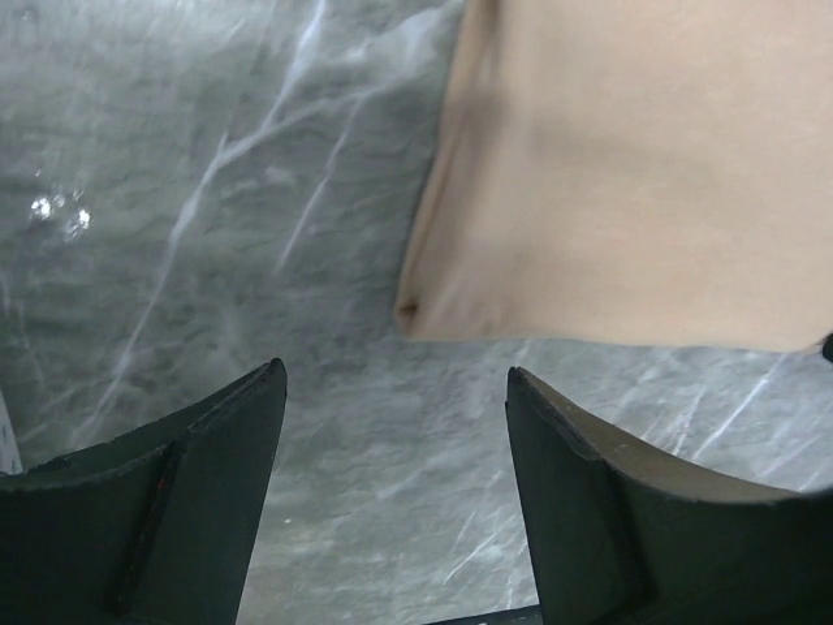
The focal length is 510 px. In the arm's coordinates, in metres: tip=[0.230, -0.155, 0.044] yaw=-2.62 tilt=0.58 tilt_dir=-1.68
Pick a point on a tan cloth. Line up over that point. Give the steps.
Tan cloth: at (629, 192)
Going straight down, the gripper lands at: (362, 327)
Error right in the image ~ 0.105 m
Error up in the image ~ 0.042 m
Image right, in the arm's axes = (cos(yaw), sin(yaw)) = (cos(-2.62), sin(-2.62)) = (-0.867, -0.498)
Image up, in the arm's axes = (-sin(yaw), cos(yaw)) = (0.498, -0.867)
Move = error right * image right + error up * image up = 0.105 * (-0.867, -0.498) + 0.042 * (0.498, -0.867) = (-0.070, -0.089) m
Target = tip + move = (0.230, -0.155) + (-0.070, -0.089) = (0.160, -0.244) m
Distance to move = sqrt((-0.070)**2 + (-0.089)**2) = 0.113 m
Already lined up (within 0.02 m)? 0.113 >= 0.02, so no
